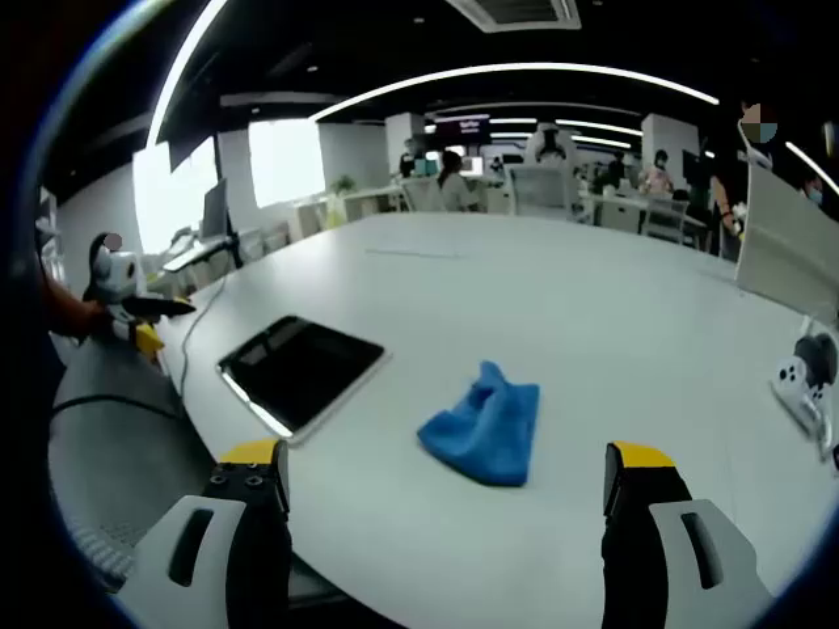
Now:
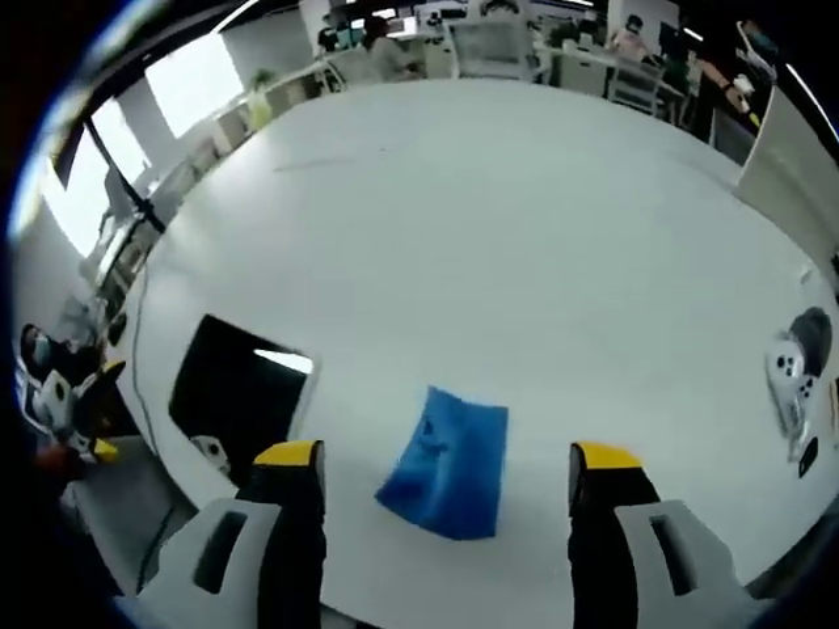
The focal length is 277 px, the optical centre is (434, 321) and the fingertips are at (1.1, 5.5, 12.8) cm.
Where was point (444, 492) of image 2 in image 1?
[484, 435]
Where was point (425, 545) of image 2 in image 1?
[456, 484]
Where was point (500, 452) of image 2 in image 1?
[533, 416]
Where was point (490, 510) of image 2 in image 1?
[523, 461]
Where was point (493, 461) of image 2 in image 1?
[527, 420]
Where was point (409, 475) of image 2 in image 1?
[453, 417]
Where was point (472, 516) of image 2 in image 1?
[506, 464]
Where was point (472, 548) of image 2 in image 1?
[502, 493]
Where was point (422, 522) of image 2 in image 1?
[458, 460]
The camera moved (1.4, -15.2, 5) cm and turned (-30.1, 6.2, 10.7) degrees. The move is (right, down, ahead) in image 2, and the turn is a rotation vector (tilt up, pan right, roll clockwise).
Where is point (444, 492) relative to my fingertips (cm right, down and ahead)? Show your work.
In image 1: (484, 435)
Lens distortion: too large to triangulate
Depth ≈ 16.6 cm
Right of the camera ≈ 0.7 cm
Down from the camera ≈ 11.9 cm
From the fingertips = (right, down, depth) − fingertips = (0.7, 11.9, 16.6) − (1.1, 5.5, 12.8) = (-0.4, 6.4, 3.8) cm
Between the fingers? no
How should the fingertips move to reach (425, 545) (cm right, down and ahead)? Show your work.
In image 1: (456, 484)
Lens distortion: too large to triangulate
Depth ≈ 16.2 cm
Right of the camera ≈ -0.7 cm
Down from the camera ≈ 17.4 cm
From the fingertips = (right, down, depth) − fingertips = (-0.7, 17.4, 16.2) − (1.1, 5.5, 12.8) = (-1.8, 11.9, 3.4) cm
Between the fingers? no
